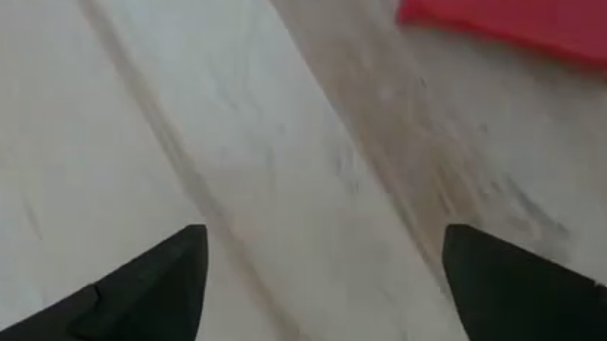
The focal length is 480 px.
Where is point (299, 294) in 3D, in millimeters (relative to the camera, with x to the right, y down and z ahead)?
(-1, 34, 132)

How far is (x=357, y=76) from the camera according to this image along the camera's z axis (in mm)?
121

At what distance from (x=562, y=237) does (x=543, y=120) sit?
31 mm

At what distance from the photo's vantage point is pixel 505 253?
0.090 metres

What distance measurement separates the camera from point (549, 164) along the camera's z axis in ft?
0.398

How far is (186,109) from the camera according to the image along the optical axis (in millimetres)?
125

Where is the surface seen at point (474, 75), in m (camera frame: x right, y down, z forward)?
(0.042, -0.024, 0.119)

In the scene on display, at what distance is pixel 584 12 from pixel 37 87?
0.444 feet

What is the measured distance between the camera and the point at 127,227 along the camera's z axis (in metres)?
0.132

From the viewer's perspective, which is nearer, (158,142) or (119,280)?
(119,280)

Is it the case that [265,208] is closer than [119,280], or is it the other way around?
[119,280]

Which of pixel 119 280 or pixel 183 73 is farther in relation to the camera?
pixel 183 73

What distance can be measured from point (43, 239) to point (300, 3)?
99 mm

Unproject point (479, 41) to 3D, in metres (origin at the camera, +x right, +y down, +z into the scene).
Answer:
(0.043, -0.032, 0.117)

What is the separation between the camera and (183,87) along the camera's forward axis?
12.4cm

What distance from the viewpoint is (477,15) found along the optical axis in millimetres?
102

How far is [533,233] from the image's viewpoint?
125mm

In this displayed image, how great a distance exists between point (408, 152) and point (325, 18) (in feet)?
0.132

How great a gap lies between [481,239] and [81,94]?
10.7cm

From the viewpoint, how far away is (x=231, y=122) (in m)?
0.125
